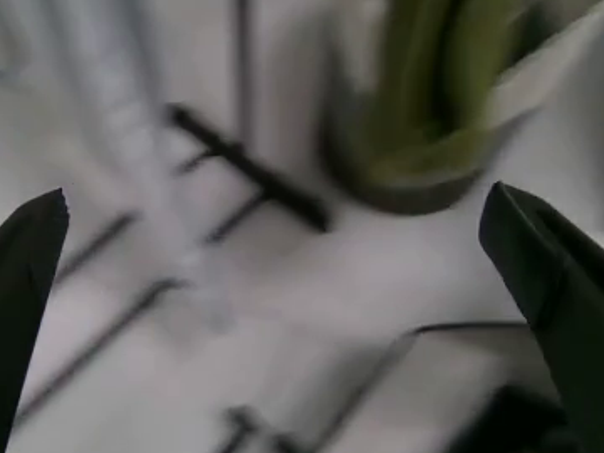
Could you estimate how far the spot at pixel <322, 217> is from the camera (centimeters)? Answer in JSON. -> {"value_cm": 94.4}
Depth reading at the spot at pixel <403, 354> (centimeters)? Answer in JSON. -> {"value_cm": 62.6}
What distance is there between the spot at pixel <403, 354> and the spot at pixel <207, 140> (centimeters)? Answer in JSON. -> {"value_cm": 57.5}
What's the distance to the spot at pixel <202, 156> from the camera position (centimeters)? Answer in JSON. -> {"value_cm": 101.7}
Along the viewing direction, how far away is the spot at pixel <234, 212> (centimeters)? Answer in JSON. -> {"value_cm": 96.7}
